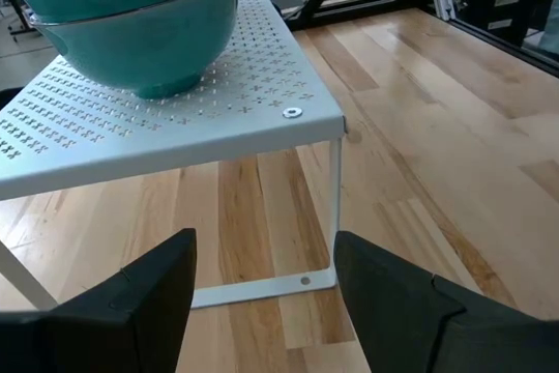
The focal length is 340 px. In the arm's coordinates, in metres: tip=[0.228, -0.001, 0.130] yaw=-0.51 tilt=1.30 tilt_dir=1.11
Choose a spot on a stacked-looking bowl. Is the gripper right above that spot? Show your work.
Stacked-looking bowl: pixel (141, 45)
Spot straight below the gripper: below the image
Error right in the image ≈ -0.048 m
Error up in the image ≈ 0.086 m
Image right, in the arm's axes = (cos(yaw), sin(yaw)) = (cos(-0.51), sin(-0.51)) = (0.873, -0.488)
Image up, in the arm's axes = (-sin(yaw), cos(yaw)) = (0.488, 0.873)
Move = error right × image right + error up × image up = -0.048 × (0.873, -0.488) + 0.086 × (0.488, 0.873) = (0.000, 0.099) m
Target = tip + move = (0.228, -0.001) + (0.000, 0.099) = (0.228, 0.098) m
Length of the move = √(0.000² + 0.099²) = 0.099 m
Lined up (within 0.02 m)? 0.099 ≥ 0.02, so no
